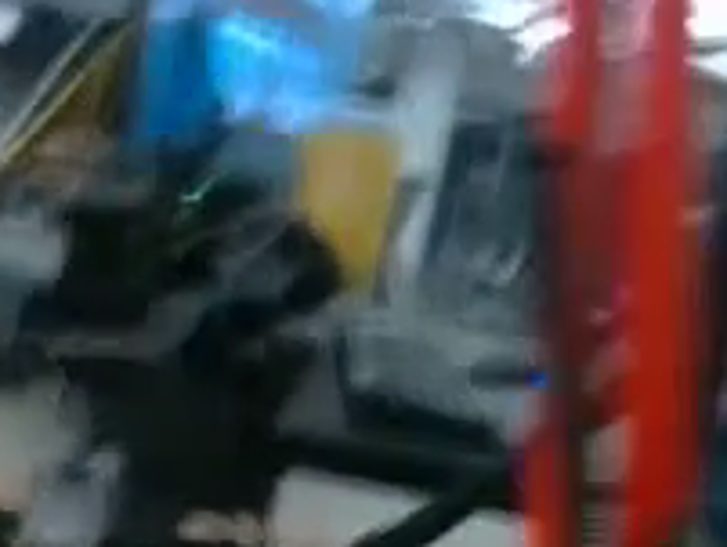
depth to the point at column 244, row 287: 61 cm
the point at column 157, row 353 depth (from camera): 56 cm
the point at column 92, row 128 depth estimate: 128 cm
the point at column 414, row 342-the point at column 338, row 128 closer to camera: the point at column 338, row 128
